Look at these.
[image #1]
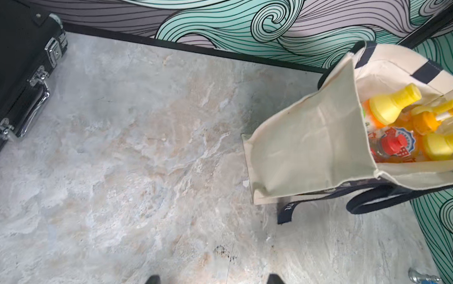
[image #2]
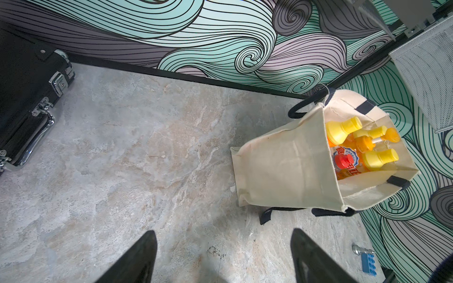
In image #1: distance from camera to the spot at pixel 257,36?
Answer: About 59.8 cm.
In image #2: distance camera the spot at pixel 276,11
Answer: It's roughly 40.0 cm from the lens.
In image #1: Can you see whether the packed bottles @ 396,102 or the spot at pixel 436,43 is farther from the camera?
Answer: The spot at pixel 436,43, by depth.
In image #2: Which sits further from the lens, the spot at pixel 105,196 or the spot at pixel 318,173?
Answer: The spot at pixel 105,196 is further away.
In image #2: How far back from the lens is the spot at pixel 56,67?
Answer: 27.8 cm, roughly.
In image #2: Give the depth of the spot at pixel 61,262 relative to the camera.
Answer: Roughly 24.4 cm.
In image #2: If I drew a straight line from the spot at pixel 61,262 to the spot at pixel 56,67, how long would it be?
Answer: Straight line: 30.3 cm.
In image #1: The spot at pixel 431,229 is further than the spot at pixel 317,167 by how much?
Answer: That's about 36.3 cm.
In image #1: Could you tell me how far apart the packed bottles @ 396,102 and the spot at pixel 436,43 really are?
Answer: 51.1 cm
